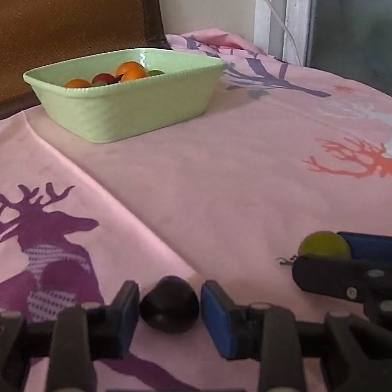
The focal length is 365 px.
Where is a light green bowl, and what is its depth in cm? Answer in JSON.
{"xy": [128, 104], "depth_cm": 28.7}
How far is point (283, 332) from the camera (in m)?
0.09
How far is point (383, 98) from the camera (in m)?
0.43
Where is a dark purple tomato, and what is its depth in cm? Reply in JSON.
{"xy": [170, 305], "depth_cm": 14.2}
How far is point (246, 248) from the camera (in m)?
0.20
